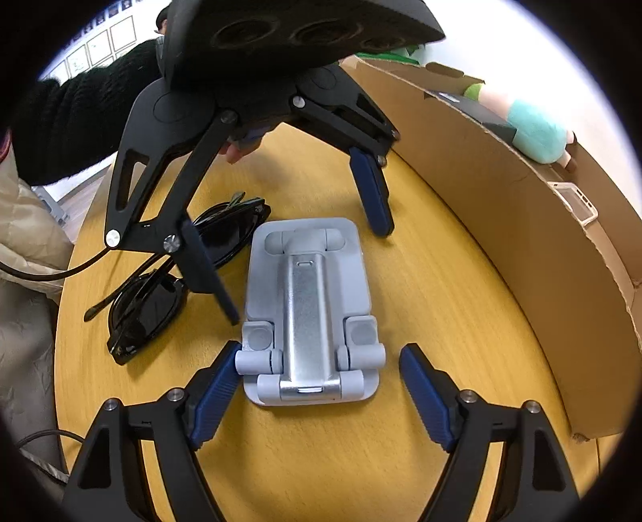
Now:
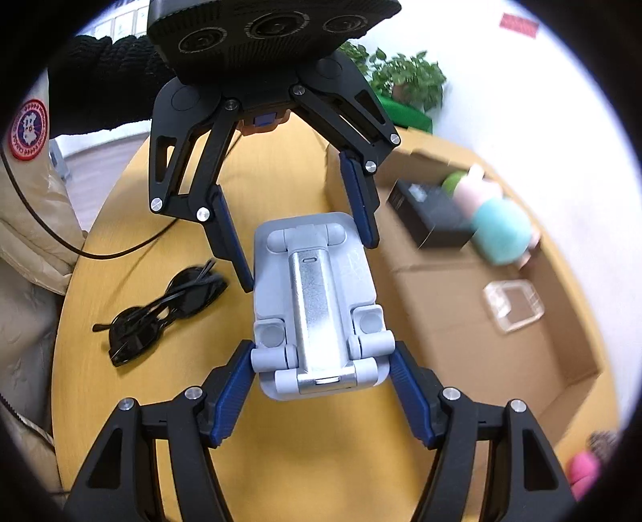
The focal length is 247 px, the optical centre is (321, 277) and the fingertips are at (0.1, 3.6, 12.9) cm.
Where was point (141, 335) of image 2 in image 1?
[132, 330]
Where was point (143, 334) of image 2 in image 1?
[133, 329]
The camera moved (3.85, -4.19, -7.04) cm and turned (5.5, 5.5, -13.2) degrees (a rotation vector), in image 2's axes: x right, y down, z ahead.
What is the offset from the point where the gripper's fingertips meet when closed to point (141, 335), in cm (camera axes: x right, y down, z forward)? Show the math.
Same point in image 1: (132, 330)
Lens distortion: too large to triangulate
Depth ≈ 17.2 cm
Right of the camera ≈ -15.9 cm
Down from the camera ≈ 5.1 cm
From the fingertips = (right, down, depth) - fingertips = (-15.9, 5.1, 17.2) - (0.1, 3.6, 12.9) = (-16.0, 1.5, 4.3) cm
Would the fingertips close on that exact spot? no
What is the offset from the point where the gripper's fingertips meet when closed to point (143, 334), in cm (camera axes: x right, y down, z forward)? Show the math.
Same point in image 1: (133, 329)
Lens distortion: too large to triangulate
Depth ≈ 17.3 cm
Right of the camera ≈ -15.8 cm
Down from the camera ≈ 5.0 cm
From the fingertips = (right, down, depth) - fingertips = (-15.8, 5.0, 17.3) - (0.1, 3.6, 12.9) = (-15.9, 1.4, 4.4) cm
Would the fingertips close on that exact spot? no
